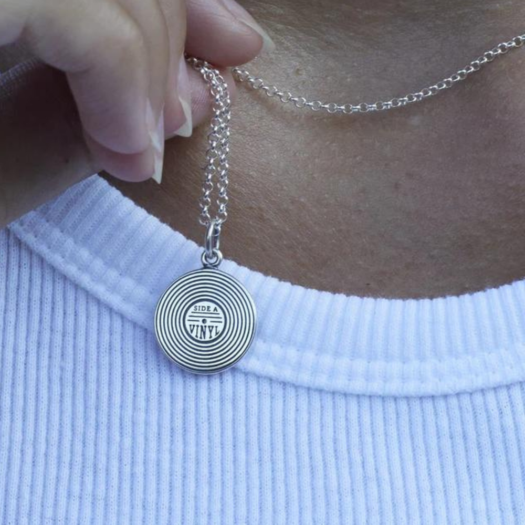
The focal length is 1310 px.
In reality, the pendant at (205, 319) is 1.8 cm wide.
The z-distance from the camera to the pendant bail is 24.1 cm.
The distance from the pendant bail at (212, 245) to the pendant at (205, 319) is 1.4 cm.
